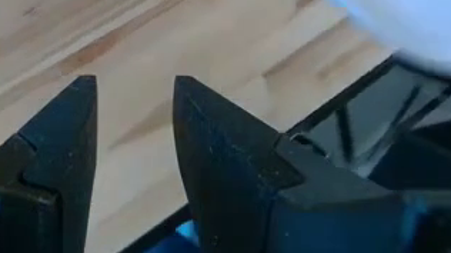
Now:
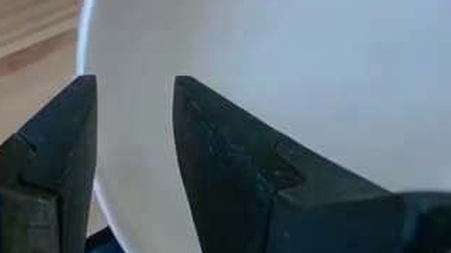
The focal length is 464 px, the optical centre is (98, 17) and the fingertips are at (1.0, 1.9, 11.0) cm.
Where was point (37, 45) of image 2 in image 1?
[103, 38]
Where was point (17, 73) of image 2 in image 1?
[88, 66]
